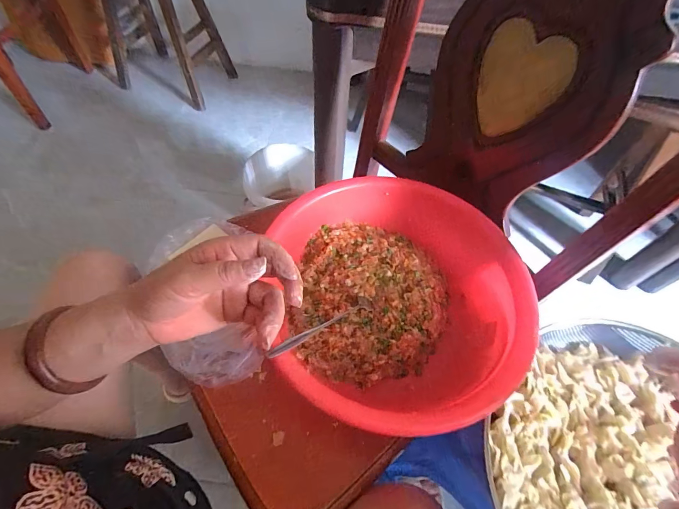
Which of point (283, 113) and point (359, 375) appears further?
point (283, 113)

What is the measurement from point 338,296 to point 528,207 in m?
0.978

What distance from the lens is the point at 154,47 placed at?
1.735 meters

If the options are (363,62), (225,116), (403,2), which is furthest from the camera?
(225,116)

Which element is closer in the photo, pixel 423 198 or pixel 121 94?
pixel 423 198

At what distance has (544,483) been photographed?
334 mm

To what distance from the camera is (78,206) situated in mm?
1247

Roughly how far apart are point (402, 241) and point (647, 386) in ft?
1.094

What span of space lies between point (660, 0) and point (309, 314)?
17.70 inches

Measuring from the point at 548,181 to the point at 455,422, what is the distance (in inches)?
39.27

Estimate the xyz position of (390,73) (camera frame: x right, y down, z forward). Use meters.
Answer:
(0.078, -0.273, 0.521)

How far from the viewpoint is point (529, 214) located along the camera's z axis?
1.185 meters

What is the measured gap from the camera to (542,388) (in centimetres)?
38.2

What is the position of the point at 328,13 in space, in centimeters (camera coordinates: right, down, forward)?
(-1.7, -36.8, 52.6)

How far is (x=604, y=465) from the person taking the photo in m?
0.351

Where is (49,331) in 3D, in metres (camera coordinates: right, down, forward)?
(-0.225, 0.060, 0.268)

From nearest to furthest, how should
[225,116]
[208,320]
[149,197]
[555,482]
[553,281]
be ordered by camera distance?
[208,320] < [555,482] < [553,281] < [149,197] < [225,116]

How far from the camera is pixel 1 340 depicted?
11.66 inches

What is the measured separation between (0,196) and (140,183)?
17.68 inches

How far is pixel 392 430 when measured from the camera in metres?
0.309

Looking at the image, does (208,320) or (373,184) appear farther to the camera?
(373,184)

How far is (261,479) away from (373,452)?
12.7 cm

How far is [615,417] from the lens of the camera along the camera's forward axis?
0.379 metres
